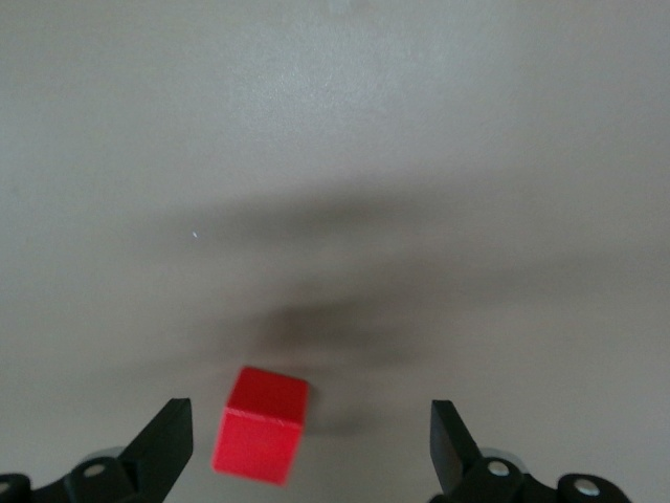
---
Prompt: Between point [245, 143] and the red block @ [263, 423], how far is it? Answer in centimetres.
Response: 16.3 centimetres.

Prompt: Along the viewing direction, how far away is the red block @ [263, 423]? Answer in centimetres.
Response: 23.3 centimetres.

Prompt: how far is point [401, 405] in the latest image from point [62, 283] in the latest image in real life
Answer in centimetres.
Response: 24.2 centimetres.

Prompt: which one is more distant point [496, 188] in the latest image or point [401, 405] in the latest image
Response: Point [401, 405] in the latest image.

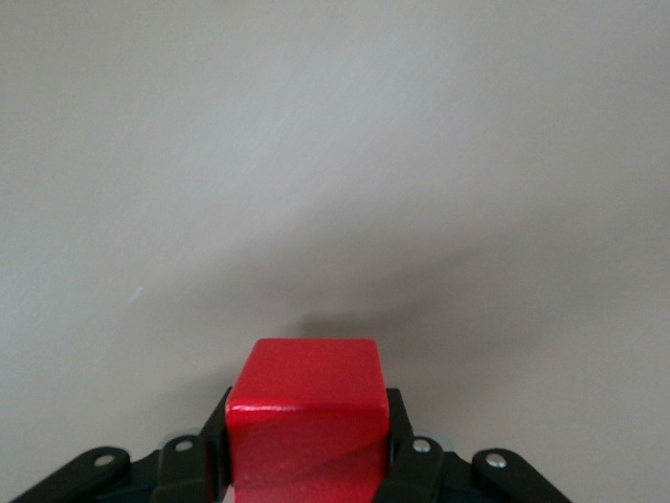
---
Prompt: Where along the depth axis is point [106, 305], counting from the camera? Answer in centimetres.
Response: 20.3 centimetres.

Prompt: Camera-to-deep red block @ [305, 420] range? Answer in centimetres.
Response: 12.2 centimetres.

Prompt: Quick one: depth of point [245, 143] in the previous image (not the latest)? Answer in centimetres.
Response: 23.6 centimetres.

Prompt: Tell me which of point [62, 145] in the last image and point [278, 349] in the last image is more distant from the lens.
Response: Point [62, 145] in the last image.

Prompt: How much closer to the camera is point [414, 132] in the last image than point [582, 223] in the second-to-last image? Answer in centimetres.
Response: 5.8 centimetres.

